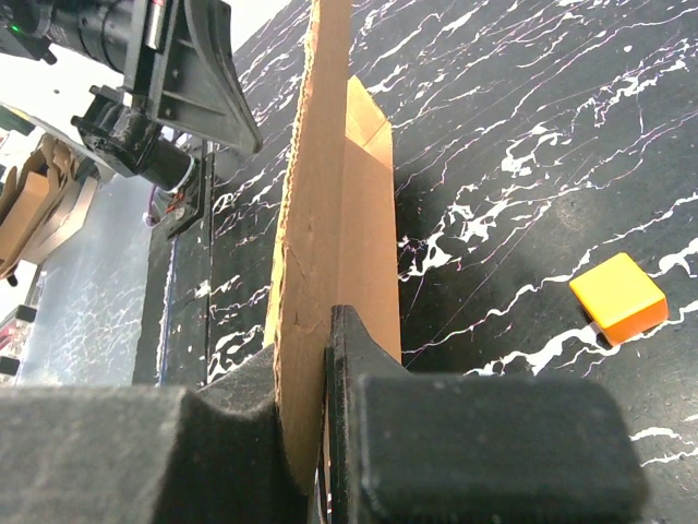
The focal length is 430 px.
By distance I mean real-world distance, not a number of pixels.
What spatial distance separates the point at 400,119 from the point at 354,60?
0.471ft

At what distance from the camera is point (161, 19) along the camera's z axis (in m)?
0.299

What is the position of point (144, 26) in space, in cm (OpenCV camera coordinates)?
(-14.6, -17.0, 30.2)

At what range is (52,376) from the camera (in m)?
0.622

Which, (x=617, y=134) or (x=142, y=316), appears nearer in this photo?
(x=617, y=134)

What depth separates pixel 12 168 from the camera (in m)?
0.787

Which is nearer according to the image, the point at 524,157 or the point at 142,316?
the point at 524,157

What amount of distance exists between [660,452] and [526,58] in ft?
0.926

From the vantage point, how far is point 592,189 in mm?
253

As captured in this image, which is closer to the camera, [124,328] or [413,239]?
[413,239]

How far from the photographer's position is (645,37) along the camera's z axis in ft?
0.906

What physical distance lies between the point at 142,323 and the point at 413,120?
39.3 centimetres

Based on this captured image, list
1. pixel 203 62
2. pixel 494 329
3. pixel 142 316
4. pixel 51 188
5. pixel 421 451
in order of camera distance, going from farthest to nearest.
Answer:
pixel 51 188 → pixel 142 316 → pixel 203 62 → pixel 494 329 → pixel 421 451

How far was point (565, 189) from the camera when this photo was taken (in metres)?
0.264

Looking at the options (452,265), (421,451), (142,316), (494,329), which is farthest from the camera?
(142,316)

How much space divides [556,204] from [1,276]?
39.53 inches

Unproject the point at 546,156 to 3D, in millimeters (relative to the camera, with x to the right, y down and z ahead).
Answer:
(130, -72, 282)

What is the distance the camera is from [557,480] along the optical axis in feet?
0.121

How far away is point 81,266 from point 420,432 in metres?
0.862

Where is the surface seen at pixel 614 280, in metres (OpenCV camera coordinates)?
(0.123, 0.007, 0.198)

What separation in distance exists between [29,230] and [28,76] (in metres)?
0.451

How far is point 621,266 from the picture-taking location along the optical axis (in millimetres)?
199

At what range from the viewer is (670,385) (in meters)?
0.192
